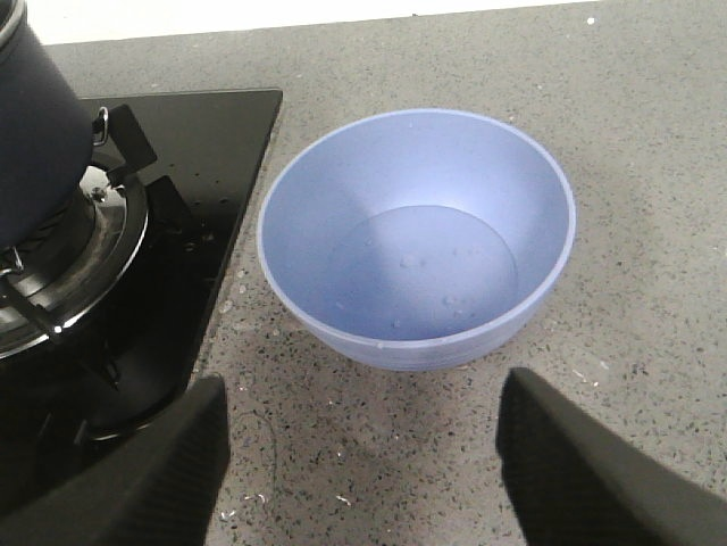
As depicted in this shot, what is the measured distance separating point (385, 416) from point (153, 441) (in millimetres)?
205

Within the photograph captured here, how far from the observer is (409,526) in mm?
247

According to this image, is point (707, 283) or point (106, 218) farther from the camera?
point (106, 218)

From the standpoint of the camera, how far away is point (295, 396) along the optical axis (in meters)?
0.294

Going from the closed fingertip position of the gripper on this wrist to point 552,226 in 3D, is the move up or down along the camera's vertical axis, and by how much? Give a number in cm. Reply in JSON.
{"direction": "up", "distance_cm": 4.8}

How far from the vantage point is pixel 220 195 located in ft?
1.283

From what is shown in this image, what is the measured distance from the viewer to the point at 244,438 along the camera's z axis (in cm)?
28.3

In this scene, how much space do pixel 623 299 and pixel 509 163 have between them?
0.314 feet

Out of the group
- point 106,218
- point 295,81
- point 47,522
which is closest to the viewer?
point 47,522

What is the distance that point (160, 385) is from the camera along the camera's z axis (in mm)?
306

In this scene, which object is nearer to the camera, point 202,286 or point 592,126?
point 202,286

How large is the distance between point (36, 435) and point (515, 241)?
275 mm

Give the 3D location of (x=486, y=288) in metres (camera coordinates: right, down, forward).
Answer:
(0.065, 0.015, 0.303)

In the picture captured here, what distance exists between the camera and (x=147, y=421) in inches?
11.55

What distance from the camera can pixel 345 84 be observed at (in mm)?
458

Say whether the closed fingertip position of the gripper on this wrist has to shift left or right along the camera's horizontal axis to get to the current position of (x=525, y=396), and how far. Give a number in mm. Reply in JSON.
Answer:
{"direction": "right", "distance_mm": 27}

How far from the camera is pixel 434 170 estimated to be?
0.326 m

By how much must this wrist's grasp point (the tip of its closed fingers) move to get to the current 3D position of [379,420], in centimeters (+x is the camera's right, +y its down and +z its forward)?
(0.5, 4.8, 16.1)

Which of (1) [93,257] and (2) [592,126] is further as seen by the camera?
(2) [592,126]

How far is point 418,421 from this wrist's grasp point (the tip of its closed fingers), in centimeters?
16.7

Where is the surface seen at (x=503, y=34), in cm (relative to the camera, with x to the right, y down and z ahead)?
(11.4, -18.9, 46.8)

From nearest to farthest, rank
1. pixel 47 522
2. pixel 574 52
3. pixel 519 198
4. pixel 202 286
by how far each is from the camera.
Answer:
1. pixel 47 522
2. pixel 519 198
3. pixel 202 286
4. pixel 574 52

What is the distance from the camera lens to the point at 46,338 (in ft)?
1.076

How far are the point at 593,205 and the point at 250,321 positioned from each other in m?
0.220

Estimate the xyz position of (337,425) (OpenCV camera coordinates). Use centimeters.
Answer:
(-1.5, 8.3, 28.0)

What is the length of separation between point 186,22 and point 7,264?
0.347m

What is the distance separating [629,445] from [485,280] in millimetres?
224
